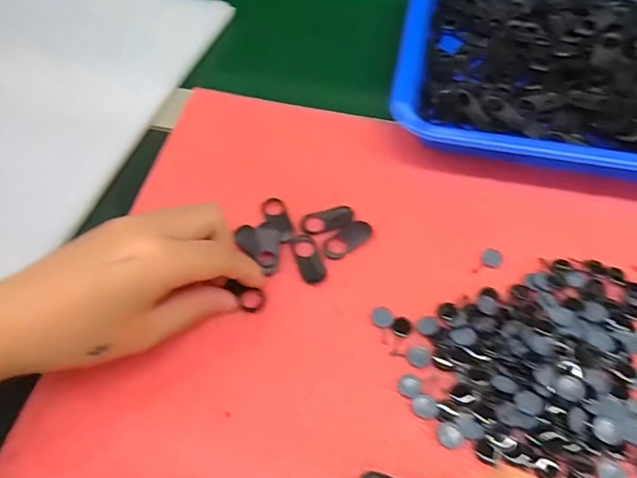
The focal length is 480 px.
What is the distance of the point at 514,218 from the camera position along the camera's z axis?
28.5cm

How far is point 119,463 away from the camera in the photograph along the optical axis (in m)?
0.215

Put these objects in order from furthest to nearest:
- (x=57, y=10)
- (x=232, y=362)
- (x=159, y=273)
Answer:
(x=57, y=10), (x=232, y=362), (x=159, y=273)

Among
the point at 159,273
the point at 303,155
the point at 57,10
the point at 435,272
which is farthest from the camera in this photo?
the point at 57,10

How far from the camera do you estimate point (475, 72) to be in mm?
349

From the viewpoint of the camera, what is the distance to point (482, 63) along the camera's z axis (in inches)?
13.89

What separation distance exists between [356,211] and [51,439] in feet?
0.645

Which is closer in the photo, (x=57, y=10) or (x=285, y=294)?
(x=285, y=294)

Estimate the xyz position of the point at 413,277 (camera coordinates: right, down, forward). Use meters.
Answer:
(0.050, 0.021, 0.263)

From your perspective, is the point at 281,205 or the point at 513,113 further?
the point at 513,113

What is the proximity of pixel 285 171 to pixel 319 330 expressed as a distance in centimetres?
10.6

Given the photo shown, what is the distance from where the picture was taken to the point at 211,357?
0.239m

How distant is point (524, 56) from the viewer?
13.62 inches

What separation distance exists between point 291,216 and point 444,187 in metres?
0.093

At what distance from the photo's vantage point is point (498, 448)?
21.9cm

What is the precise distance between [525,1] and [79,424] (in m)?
0.414

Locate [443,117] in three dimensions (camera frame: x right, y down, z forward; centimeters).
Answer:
(7.8, -7.7, 31.5)

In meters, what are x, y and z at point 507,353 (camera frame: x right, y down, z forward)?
(0.089, 0.054, 0.237)

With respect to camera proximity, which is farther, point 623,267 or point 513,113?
point 513,113

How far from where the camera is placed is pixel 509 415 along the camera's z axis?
0.224 metres

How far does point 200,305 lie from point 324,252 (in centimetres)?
7.6

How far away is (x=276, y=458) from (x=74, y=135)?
1.914ft

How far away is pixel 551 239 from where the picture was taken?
276 millimetres
